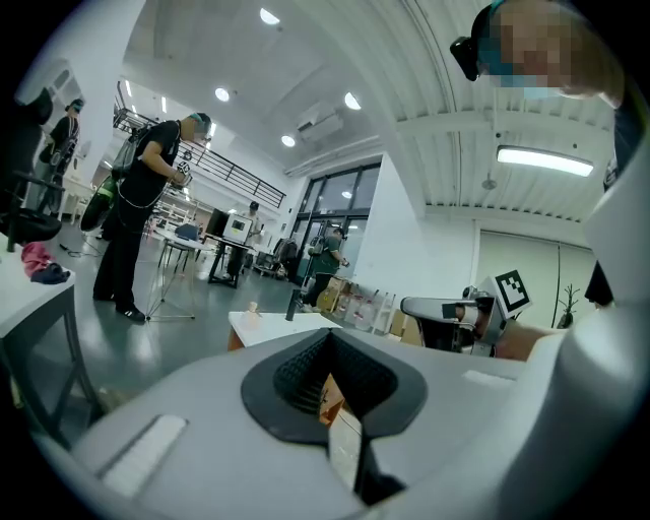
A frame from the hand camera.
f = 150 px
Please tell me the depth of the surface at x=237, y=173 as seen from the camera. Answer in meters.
5.033 meters.
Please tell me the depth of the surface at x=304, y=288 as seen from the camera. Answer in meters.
3.263 meters.
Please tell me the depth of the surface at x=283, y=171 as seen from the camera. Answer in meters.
6.384 meters.
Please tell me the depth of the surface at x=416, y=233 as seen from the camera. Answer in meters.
2.730 meters.
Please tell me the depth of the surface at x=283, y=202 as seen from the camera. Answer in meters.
6.449 meters.
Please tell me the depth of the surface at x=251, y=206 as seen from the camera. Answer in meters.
2.736 meters.
